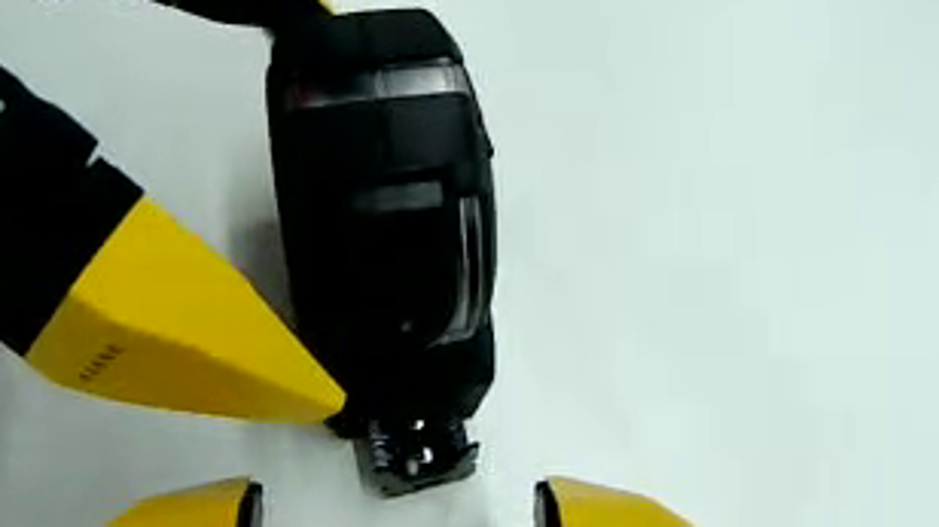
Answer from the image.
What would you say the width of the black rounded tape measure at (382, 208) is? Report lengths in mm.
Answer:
Around 44 mm.
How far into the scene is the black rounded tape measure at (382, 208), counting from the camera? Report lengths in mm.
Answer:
Around 123 mm.
